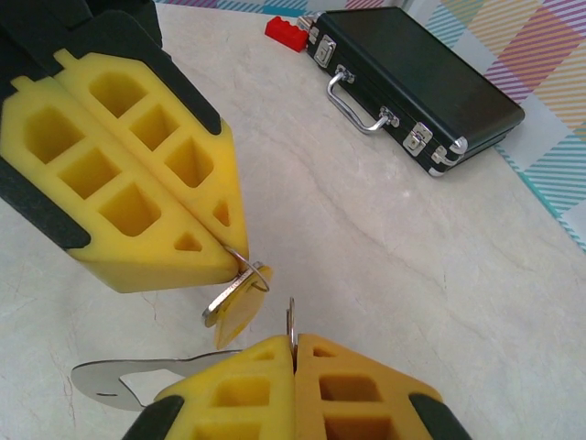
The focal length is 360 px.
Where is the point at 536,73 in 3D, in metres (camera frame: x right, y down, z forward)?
(0.382, -0.227, 0.550)

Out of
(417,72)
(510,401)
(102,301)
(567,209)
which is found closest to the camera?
(102,301)

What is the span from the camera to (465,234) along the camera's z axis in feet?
1.45

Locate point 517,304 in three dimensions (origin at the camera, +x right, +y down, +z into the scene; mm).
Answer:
(257, 94, 400)

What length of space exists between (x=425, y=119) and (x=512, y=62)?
0.26m

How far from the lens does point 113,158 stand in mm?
84

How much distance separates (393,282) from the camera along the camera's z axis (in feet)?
1.20

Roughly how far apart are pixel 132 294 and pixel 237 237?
22.6 centimetres

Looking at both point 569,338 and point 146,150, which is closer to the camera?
point 146,150

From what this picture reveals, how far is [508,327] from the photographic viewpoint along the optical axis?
1.238ft

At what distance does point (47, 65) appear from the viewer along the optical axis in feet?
0.27

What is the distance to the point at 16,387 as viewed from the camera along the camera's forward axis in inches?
9.06

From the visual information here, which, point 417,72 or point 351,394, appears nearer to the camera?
point 351,394

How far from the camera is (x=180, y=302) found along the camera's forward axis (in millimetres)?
292

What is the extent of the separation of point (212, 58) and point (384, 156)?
0.887 ft

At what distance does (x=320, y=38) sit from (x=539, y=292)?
0.45 metres

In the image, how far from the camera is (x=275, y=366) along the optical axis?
0.07m
